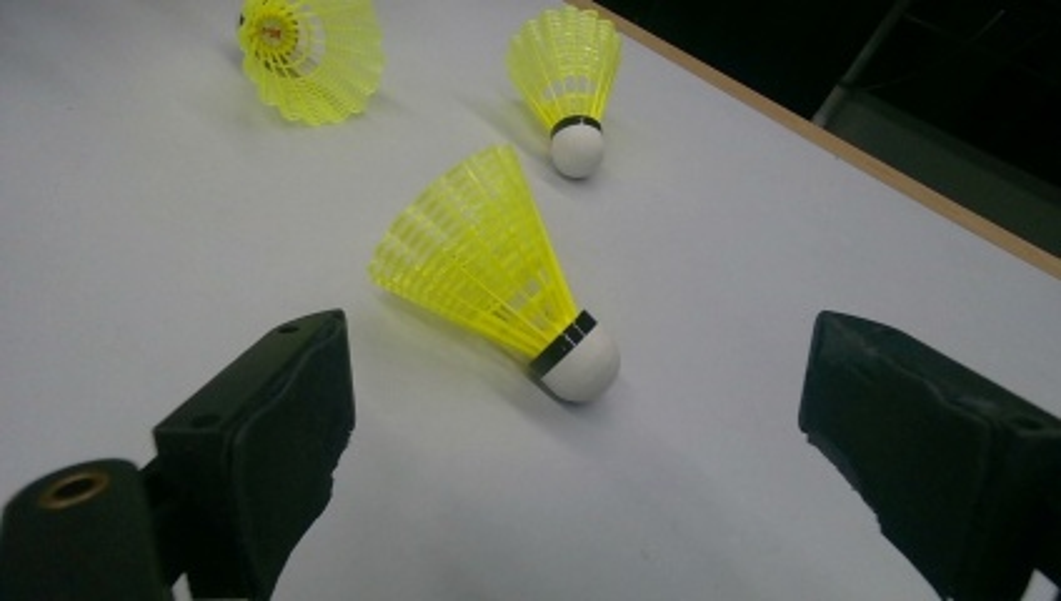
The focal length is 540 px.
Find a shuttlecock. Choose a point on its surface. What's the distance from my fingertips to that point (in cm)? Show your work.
Where the fingertips would meet: pixel (572, 342), depth ≈ 11.2 cm
Shuttlecock: pixel (564, 46), depth ≈ 26.9 cm
Ahead = object depth - fingertip depth = 26.9 - 11.2 = 15.7 cm
Right of the fingertips ≈ 0.9 cm
Down from the fingertips ≈ -13.5 cm
Straight-line distance = sqrt(ahead^2 + right^2 + down^2) = sqrt(15.7^2 + 0.9^2 + (-13.5)^2) = 20.7 cm
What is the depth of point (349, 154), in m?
0.244
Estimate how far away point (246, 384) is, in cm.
7.0
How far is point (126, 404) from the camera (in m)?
0.145
